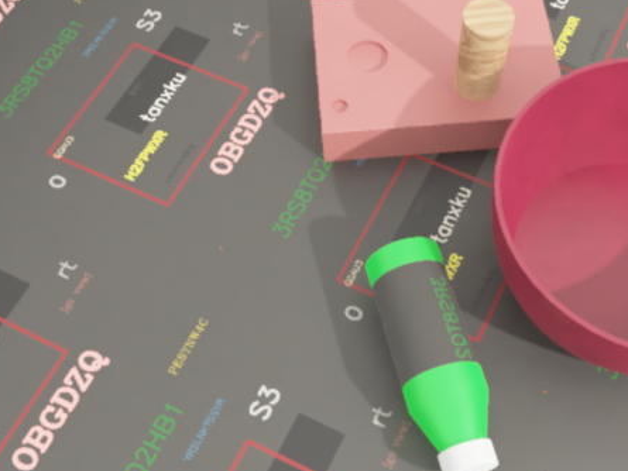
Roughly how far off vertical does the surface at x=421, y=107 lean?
90°
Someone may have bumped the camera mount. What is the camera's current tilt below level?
61°
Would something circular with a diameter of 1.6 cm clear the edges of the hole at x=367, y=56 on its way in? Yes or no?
yes
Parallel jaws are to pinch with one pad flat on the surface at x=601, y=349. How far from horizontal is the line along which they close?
5°
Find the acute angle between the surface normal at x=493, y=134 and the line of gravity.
90°
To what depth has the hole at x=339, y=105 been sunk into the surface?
0.3 cm
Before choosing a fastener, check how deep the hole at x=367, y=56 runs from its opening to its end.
0.4 cm
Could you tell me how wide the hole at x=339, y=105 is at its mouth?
1.1 cm
